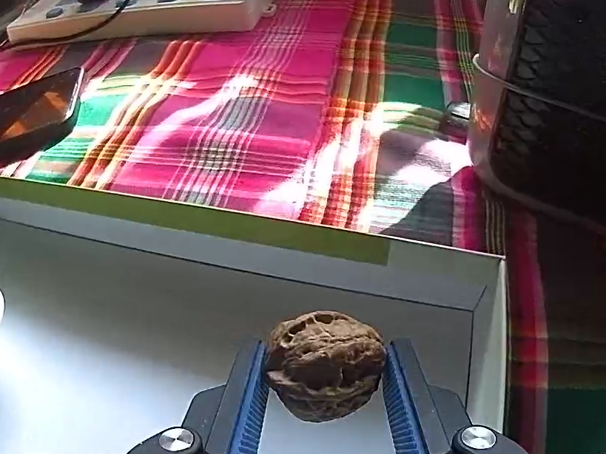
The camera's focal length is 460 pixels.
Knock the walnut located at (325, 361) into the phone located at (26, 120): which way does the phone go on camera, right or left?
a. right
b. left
b.
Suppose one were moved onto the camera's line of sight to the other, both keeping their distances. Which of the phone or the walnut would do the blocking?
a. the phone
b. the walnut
b.
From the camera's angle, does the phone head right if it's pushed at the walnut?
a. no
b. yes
b.
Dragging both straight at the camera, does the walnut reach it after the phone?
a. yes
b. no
b.
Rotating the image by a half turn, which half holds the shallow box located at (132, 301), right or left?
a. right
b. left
a.
